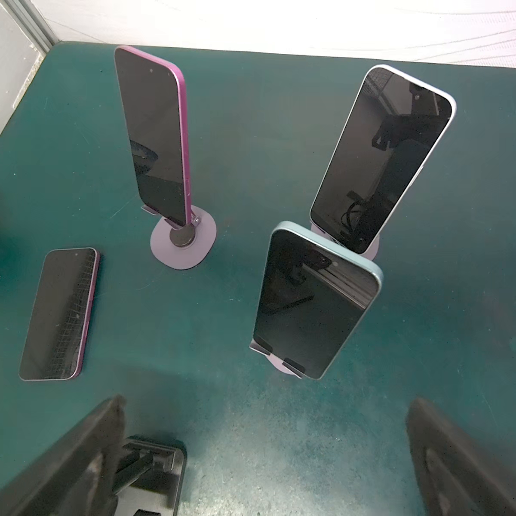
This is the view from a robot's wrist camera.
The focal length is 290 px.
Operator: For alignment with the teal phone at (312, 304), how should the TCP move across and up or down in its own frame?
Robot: 35 mm to the right / 34 mm down
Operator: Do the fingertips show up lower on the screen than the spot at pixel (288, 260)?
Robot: yes
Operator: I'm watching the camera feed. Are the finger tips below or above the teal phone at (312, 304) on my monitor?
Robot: below
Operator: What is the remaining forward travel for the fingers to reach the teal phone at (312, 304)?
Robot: 104 mm
